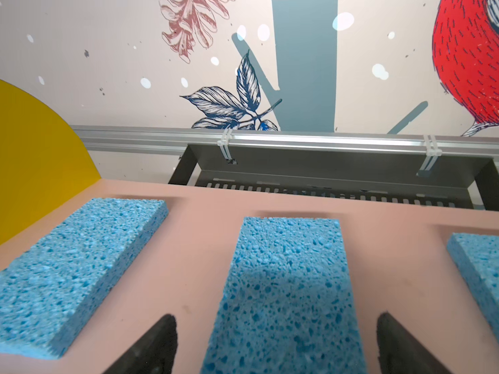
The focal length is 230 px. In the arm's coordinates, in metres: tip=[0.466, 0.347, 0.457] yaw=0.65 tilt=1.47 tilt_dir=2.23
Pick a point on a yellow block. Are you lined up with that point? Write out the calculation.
Yellow block: at (23, 162)
Going straight down, the gripper lands at: (275, 344)
Offset right in the picture ~ -0.226 m
Offset up in the picture ~ 0.135 m
Picture right, in the arm's axes = (cos(yaw), sin(yaw)) = (cos(0.65), sin(0.65)) = (0.796, 0.605)
Picture up, in the arm's axes = (-sin(yaw), cos(yaw)) = (-0.605, 0.796)
Move = offset right * picture right + offset up * picture up = -0.226 * (0.796, 0.605) + 0.135 * (-0.605, 0.796) = (-0.262, -0.029) m
New position = tip + move = (0.466, 0.347) + (-0.262, -0.029) = (0.204, 0.318) m
Length of the move = sqrt((-0.262)**2 + (-0.029)**2) = 0.264 m
Lined up (within 0.02 m)? 0.264 >= 0.02, so no
